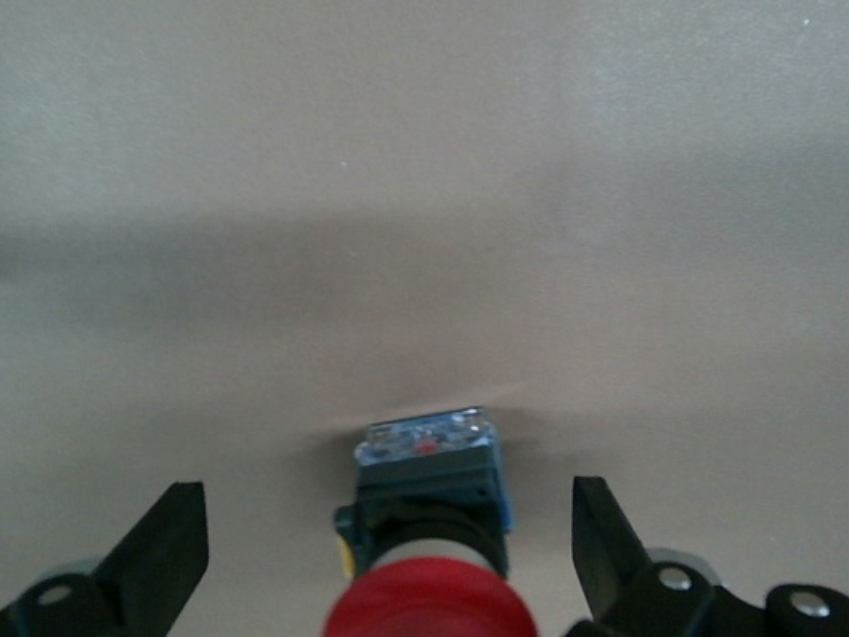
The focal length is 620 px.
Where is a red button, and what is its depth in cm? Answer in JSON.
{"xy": [432, 608], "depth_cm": 10.6}
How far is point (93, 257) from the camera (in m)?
0.168
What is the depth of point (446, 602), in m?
0.107
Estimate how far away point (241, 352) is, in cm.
17.2
